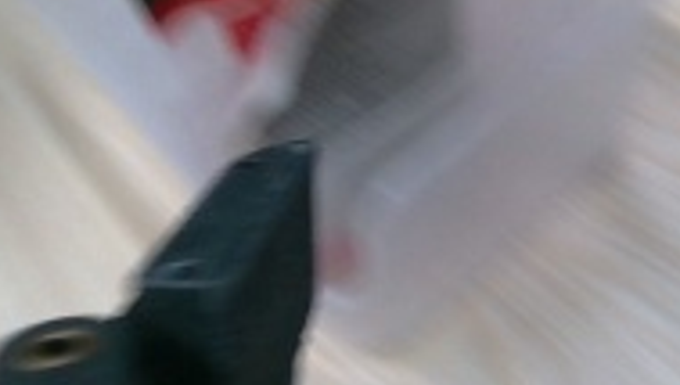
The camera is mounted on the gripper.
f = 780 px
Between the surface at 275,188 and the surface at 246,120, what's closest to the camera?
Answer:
The surface at 275,188.
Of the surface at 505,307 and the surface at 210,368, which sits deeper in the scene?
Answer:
The surface at 505,307.
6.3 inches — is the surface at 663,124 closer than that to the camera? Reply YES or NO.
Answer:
NO.
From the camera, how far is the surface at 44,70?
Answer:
~14.3 inches.
